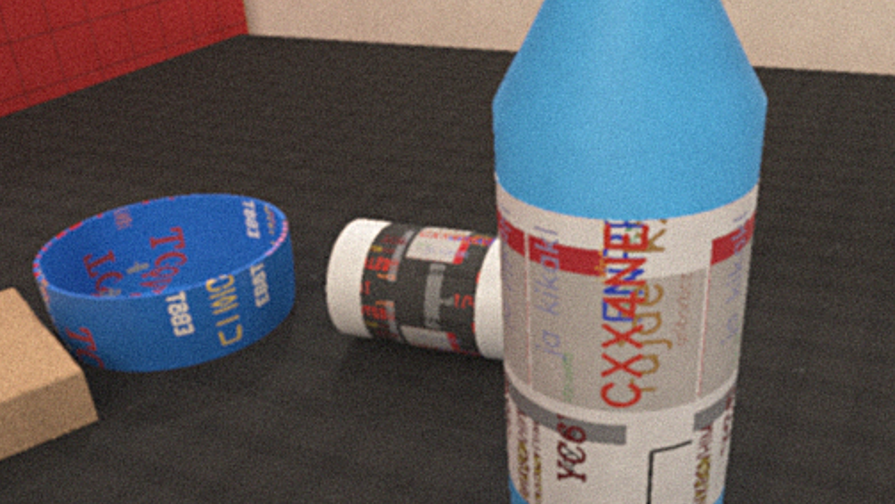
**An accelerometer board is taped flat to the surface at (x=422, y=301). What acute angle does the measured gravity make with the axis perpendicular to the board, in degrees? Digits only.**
74

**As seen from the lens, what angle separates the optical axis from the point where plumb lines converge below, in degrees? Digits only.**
65

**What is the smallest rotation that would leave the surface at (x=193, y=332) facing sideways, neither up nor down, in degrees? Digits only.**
4

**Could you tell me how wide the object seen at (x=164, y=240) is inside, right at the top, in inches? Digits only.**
4.1

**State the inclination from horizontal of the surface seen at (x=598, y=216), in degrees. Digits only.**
89

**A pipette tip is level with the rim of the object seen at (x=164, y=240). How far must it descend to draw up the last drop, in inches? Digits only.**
1.3

